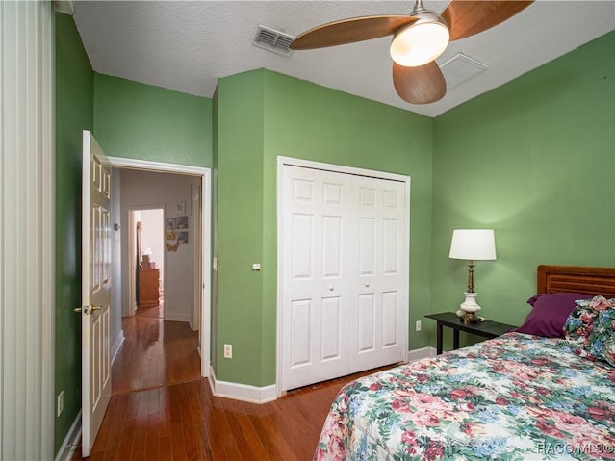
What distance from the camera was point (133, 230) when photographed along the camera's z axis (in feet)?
17.7

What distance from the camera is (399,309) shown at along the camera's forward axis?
3.20 m

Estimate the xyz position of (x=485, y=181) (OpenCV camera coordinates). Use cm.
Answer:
(174, -48, 288)

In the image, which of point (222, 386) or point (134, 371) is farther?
point (134, 371)

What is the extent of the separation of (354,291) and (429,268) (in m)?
1.08

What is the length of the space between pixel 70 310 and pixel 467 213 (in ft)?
11.4

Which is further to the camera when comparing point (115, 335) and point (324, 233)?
point (115, 335)

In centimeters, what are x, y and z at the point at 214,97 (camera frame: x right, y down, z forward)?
(-91, -130, 289)

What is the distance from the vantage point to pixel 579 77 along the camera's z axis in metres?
2.22

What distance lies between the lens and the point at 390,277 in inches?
124

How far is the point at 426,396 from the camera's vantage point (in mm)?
1196

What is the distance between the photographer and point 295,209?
2617 mm

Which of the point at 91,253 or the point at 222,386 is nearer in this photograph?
the point at 91,253

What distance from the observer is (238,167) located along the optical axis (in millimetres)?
2540

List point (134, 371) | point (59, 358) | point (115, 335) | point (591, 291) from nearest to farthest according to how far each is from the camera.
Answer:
point (59, 358)
point (591, 291)
point (134, 371)
point (115, 335)

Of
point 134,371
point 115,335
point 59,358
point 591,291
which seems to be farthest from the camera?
point 115,335

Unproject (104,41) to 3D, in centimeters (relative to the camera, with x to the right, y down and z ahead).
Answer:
(-147, -137, 215)

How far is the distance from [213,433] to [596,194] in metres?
3.21

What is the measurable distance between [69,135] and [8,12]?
109 cm

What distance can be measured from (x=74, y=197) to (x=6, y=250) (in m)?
1.28

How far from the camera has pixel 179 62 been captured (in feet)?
7.83

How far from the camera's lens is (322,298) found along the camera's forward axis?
275cm

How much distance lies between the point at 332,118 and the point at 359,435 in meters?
2.53
